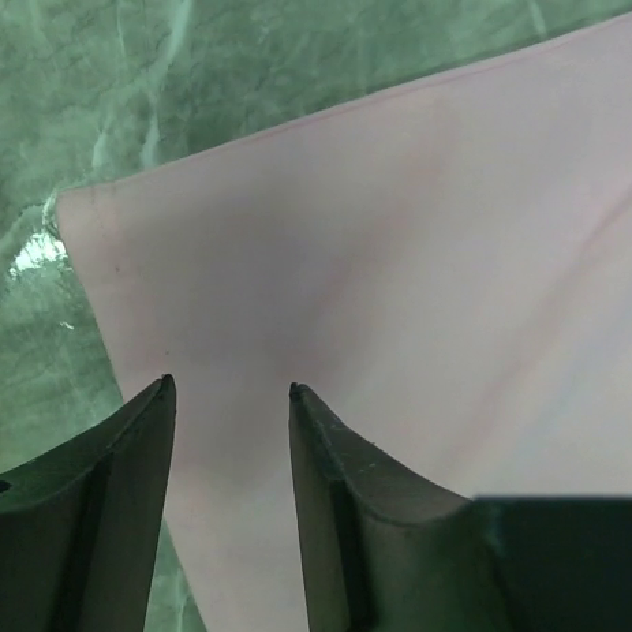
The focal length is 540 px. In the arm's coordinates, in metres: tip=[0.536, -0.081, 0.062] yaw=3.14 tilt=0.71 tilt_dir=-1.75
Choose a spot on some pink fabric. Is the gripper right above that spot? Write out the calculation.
Pink fabric: at (452, 251)
Where the gripper would land: (219, 360)
Offset right in the image ≈ 0.084 m
Offset up in the image ≈ 0.038 m
Image right, in the arm's axes = (cos(yaw), sin(yaw)) = (cos(3.14), sin(3.14)) = (-1.000, 0.002)
Image up, in the arm's axes = (-sin(yaw), cos(yaw)) = (-0.002, -1.000)
Move = offset right * image right + offset up * image up = 0.084 * (-1.000, 0.002) + 0.038 * (-0.002, -1.000) = (-0.084, -0.038) m
New position = tip + move = (0.536, -0.081) + (-0.084, -0.038) = (0.452, -0.119) m
Distance to move = sqrt((-0.084)^2 + (-0.038)^2) = 0.092 m
Lined up (within 0.02 m)? 0.092 >= 0.02, so no
